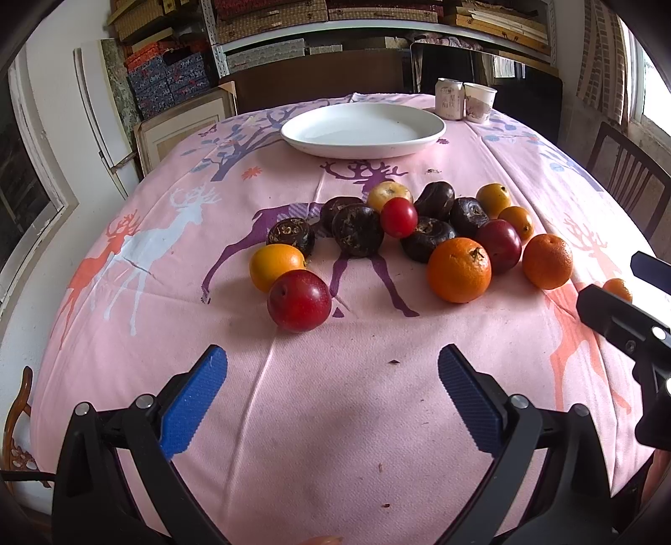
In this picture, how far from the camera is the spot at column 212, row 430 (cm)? 12.5 centimeters.
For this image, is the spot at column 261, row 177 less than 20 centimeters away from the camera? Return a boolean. False
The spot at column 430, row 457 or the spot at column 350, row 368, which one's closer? The spot at column 430, row 457.
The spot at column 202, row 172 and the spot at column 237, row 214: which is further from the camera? The spot at column 202, row 172.
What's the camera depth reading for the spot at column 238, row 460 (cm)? 11.2 centimeters.
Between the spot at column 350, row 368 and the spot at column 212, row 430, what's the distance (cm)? 9.5 centimeters.
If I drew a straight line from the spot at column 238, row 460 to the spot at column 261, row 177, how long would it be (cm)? 31.9 centimeters.
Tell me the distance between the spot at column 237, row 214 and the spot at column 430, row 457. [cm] 28.5 centimeters.
